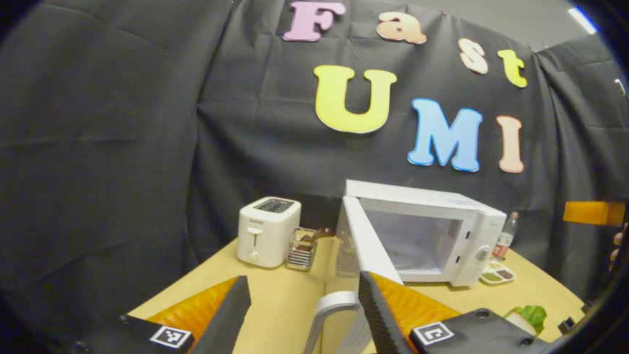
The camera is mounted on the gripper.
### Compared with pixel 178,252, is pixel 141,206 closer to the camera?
yes

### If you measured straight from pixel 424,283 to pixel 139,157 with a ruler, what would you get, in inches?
about 39.6 inches

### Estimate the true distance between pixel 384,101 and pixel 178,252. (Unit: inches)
about 45.6 inches

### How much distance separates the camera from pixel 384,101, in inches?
about 35.5 inches

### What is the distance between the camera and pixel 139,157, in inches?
about 24.2 inches

